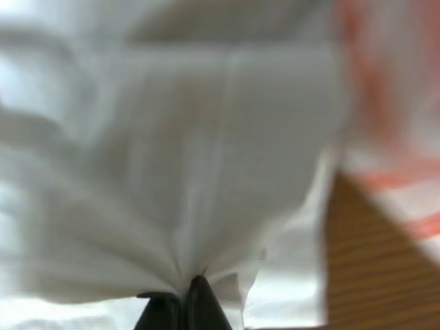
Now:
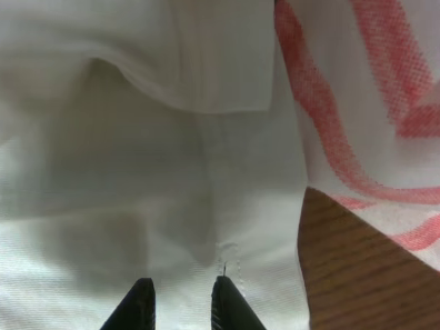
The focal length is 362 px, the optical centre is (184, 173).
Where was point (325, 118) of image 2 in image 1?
[374, 88]
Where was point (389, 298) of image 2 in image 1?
[394, 281]
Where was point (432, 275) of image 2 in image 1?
[437, 266]
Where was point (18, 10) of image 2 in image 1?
out of view
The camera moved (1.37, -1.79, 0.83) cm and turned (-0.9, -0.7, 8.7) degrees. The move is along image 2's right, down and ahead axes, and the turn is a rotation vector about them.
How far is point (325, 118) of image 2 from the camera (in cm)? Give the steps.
In image 1: (374, 88)
Lens distortion: small
Corrected for the turn = (374, 88) rotated by (0.9, 0.7, -8.7) degrees = (365, 53)
Shift in y = 53 - 118 = -65 px
Pixels from centre = 53 - 173 = -120 px
Depth = (focal length * move down - pixels from centre * move ahead) / shift = (362 * (-1.79) - (-120) * 0.83) / (-65) = (-647.98 - (-99.6)) / (-65) = -548.38 / (-65) = 8.4 cm
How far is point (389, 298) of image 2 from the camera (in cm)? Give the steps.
In image 1: (394, 281)
Lens distortion: small
Corrected for the turn = (394, 281) rotated by (0.9, 0.7, -8.7) degrees = (413, 242)
Shift in y = 242 - 298 = -56 px
Pixels from centre = 242 - 173 = 69 px
Depth = (focal length * move down - pixels from centre * move ahead) / shift = (362 * (-1.79) - 69 * 0.83) / (-56) = (-647.98 - 57.27) / (-56) = -705.25 / (-56) = 12.6 cm
